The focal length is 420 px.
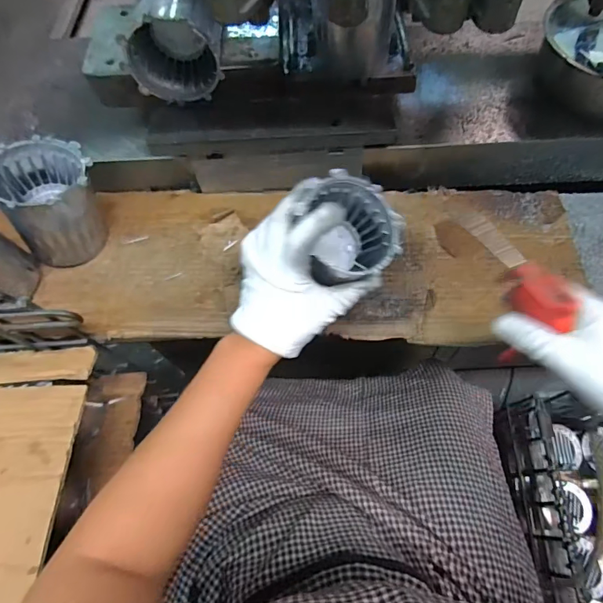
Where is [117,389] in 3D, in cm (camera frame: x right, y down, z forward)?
(-25.1, 12.0, 61.0)

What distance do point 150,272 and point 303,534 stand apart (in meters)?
0.343

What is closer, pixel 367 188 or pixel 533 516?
pixel 367 188

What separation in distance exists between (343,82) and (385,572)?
0.510 metres

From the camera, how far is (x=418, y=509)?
0.472m

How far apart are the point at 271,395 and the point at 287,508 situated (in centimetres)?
27.0

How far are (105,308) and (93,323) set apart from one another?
0.022m

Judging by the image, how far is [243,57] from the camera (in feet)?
1.539

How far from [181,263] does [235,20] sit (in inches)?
11.66

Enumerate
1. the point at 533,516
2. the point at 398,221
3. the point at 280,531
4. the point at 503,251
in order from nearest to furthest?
the point at 503,251
the point at 398,221
the point at 280,531
the point at 533,516

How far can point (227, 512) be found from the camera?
50.6 cm

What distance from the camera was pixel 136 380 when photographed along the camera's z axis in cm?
60.3

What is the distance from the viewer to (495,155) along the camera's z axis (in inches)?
20.86

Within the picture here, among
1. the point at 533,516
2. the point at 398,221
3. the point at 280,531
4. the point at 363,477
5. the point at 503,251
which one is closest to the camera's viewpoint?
the point at 503,251

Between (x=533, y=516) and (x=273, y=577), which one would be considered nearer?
(x=273, y=577)

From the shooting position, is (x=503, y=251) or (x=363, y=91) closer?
(x=503, y=251)

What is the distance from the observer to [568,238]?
48.8 centimetres

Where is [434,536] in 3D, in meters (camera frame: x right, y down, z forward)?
(0.144, 0.251, 0.445)

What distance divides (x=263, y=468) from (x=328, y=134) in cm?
42.5

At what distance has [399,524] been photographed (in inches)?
17.90

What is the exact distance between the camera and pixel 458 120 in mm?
530

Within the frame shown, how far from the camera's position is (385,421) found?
623mm

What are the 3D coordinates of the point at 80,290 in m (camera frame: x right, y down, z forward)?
(-0.254, -0.014, 0.515)
